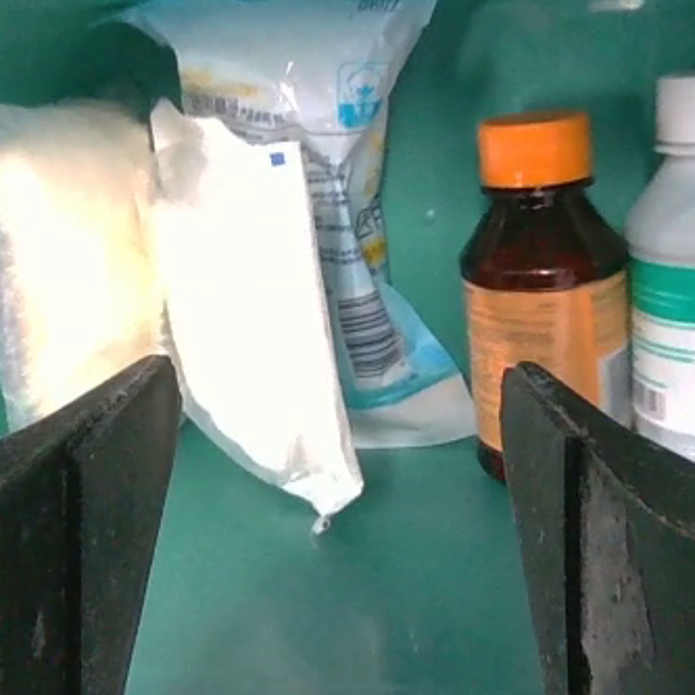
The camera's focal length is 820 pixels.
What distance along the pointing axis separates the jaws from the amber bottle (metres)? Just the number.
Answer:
0.052
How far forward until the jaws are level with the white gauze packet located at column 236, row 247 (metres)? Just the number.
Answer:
0.052
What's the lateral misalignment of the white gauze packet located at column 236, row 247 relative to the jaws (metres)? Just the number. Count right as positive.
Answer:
-0.030
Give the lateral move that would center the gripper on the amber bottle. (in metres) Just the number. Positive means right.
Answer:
+0.046
